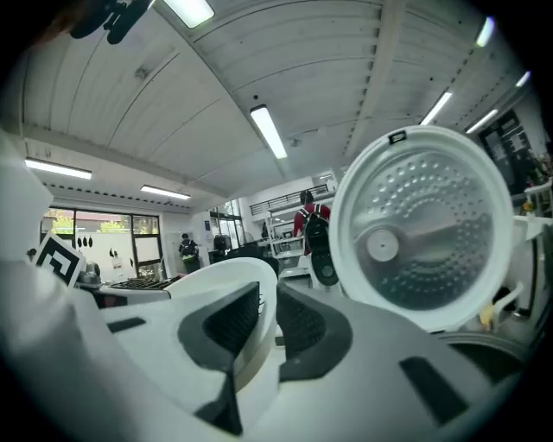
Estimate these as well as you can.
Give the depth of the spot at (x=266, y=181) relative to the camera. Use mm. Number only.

3718

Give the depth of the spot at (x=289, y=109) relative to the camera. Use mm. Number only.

1549

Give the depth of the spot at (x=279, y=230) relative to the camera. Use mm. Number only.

3399

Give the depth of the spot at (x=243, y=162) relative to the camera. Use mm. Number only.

2654

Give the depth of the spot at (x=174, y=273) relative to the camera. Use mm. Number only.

3216

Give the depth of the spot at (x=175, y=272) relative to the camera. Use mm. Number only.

3238

